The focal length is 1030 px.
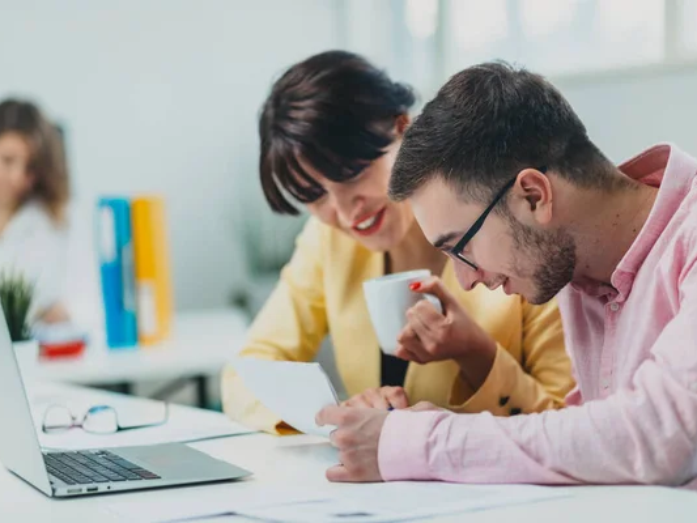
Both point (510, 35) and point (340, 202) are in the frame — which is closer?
point (340, 202)

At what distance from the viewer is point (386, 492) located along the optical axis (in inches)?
47.5

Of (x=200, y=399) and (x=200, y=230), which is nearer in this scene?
(x=200, y=399)

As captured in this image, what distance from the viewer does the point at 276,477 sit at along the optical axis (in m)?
1.35

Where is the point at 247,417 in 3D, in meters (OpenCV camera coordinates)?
(-0.17, 0.26, 1.72)

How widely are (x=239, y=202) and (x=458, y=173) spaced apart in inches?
121

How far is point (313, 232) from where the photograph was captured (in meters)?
2.09

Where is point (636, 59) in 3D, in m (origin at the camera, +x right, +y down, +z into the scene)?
(0.89, -0.62, 3.17)

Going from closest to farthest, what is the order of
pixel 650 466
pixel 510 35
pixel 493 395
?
pixel 650 466
pixel 493 395
pixel 510 35

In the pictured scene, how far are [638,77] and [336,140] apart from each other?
155cm

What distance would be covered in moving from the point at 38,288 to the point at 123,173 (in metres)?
0.84

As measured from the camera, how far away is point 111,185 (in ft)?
13.5

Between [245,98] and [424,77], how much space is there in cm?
76

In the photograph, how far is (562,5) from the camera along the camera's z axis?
3476mm

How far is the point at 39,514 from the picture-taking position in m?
1.20

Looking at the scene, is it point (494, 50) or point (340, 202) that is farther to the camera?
point (494, 50)

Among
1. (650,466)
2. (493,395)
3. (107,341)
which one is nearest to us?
(650,466)

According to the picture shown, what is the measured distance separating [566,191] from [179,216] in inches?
123

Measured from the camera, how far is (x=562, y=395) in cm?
173

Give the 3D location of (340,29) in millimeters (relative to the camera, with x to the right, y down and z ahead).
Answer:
(-34, -1010, 4469)

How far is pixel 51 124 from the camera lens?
378 centimetres

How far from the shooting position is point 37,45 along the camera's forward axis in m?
3.98

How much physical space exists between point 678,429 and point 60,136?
3.11m
